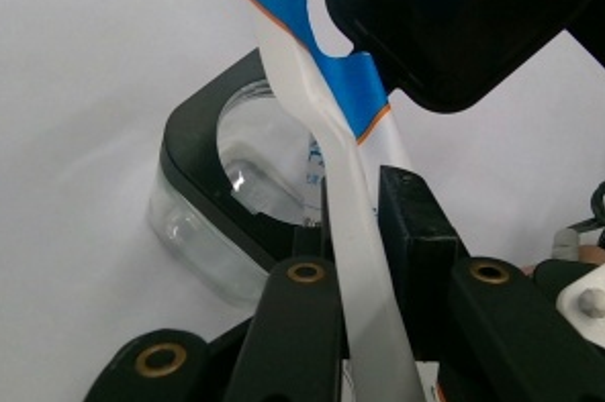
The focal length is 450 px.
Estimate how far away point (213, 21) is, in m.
0.26
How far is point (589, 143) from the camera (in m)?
0.38
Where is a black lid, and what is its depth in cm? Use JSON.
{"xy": [452, 15], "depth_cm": 15.1}
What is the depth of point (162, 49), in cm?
24.0
